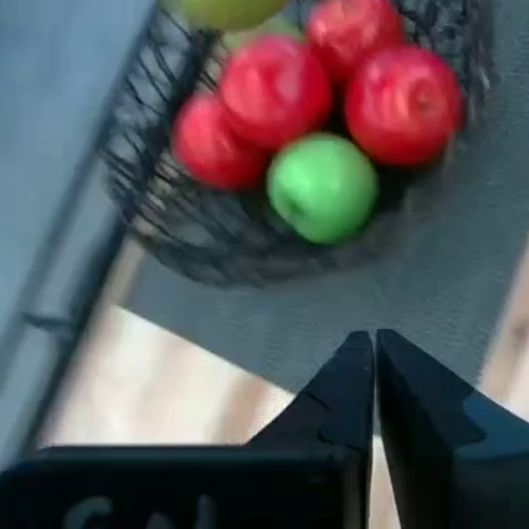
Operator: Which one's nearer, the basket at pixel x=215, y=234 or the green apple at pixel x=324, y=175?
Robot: The green apple, by the look of it.
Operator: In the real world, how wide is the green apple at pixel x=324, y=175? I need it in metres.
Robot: Roughly 0.080 m.
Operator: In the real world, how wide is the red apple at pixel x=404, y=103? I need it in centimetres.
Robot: 8.0 cm, roughly.
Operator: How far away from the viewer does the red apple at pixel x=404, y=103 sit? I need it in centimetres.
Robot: 31.3 cm.
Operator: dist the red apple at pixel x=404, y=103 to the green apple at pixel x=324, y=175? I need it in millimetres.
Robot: Somewhere around 72 mm.
